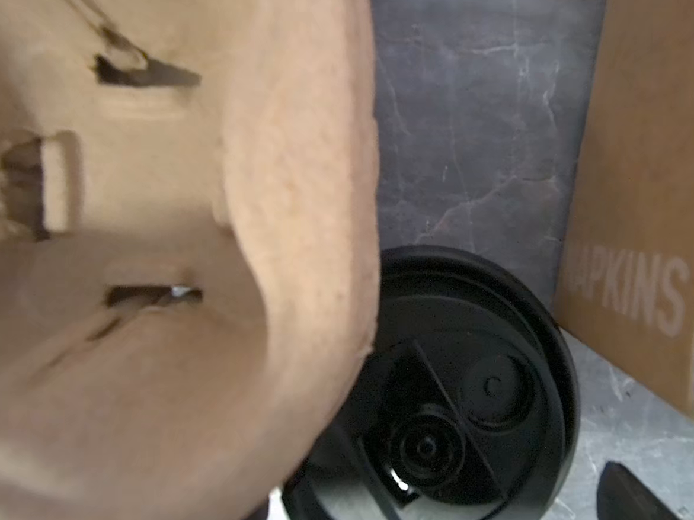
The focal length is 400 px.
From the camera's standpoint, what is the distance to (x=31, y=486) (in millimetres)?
63

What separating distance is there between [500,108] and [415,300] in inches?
2.20

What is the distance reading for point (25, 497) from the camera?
6.2cm

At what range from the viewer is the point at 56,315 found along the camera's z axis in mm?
98

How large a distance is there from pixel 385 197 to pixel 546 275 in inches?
2.02

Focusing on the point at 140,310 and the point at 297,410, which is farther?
the point at 140,310

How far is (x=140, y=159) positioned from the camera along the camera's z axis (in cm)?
10.3

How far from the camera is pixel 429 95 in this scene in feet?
0.355

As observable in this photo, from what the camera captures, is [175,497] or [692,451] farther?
[692,451]

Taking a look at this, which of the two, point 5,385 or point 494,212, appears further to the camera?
point 494,212

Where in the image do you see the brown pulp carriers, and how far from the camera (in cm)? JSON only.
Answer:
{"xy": [103, 225], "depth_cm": 10.5}

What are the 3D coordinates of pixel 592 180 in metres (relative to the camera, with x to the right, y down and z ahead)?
(0.061, -0.019, 0.089)

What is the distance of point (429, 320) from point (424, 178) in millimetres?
38

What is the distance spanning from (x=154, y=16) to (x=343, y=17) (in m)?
0.050

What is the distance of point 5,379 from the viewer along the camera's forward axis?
0.079 meters

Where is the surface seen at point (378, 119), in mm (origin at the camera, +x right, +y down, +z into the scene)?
(10, -37, 111)

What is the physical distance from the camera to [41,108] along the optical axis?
10.3cm

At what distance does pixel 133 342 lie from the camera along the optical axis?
8.5 cm
